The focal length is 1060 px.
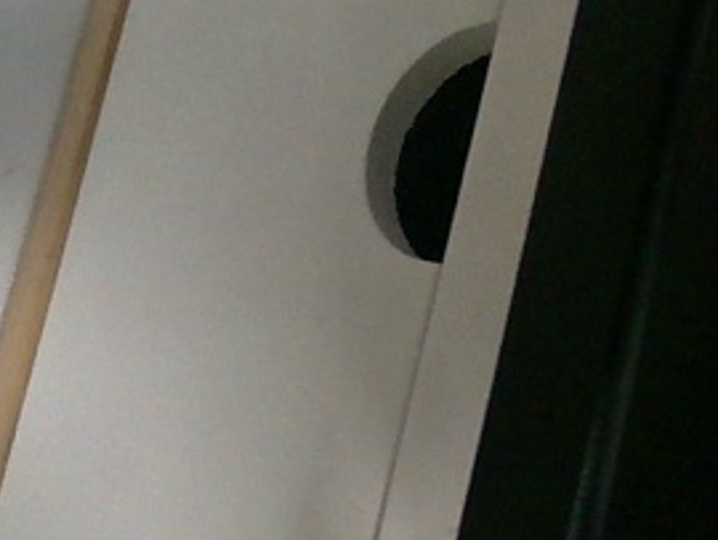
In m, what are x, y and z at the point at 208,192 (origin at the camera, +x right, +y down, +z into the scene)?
(-0.030, -0.015, 0.213)

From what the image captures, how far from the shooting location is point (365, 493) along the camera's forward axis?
15.9 centimetres

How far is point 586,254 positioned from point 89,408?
0.138 metres

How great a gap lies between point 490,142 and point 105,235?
0.105 m

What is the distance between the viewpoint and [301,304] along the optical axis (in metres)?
0.183

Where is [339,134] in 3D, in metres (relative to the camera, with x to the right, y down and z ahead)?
(-0.004, -0.024, 0.192)

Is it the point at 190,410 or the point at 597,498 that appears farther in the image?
the point at 190,410

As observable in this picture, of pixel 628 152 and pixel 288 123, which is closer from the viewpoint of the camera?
pixel 628 152

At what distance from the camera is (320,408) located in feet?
0.561

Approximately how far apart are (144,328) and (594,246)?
12.4cm

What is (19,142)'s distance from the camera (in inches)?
10.15

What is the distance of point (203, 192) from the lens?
214mm

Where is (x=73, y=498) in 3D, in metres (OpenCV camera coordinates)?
(-0.059, 0.047, 0.212)

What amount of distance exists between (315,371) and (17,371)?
0.105 m

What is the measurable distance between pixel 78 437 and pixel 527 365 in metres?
0.135

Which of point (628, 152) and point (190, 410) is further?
point (190, 410)

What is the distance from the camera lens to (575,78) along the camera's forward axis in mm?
119

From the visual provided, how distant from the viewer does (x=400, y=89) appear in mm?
187

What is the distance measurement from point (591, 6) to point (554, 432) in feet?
0.156

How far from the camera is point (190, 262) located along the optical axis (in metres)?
0.211

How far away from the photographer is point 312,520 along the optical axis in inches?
6.47
